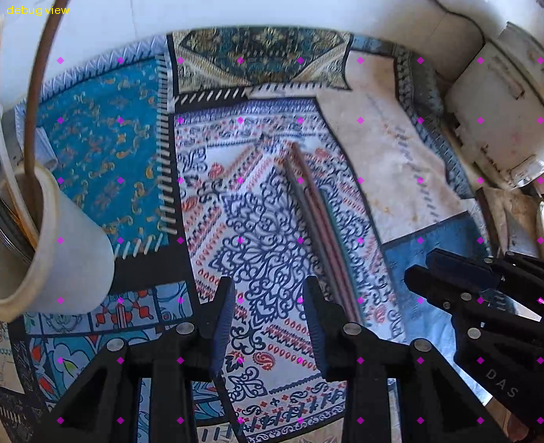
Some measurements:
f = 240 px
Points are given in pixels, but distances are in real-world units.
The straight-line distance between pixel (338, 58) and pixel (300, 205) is 25 cm.
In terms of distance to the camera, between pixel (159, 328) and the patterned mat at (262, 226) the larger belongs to the patterned mat at (262, 226).
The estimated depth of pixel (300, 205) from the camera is 21 cm.
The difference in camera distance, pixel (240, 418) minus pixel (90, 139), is -6 cm.
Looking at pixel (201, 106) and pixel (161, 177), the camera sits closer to pixel (161, 177).
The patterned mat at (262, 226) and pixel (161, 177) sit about 10 cm from each other.
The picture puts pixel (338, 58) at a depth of 28 cm.
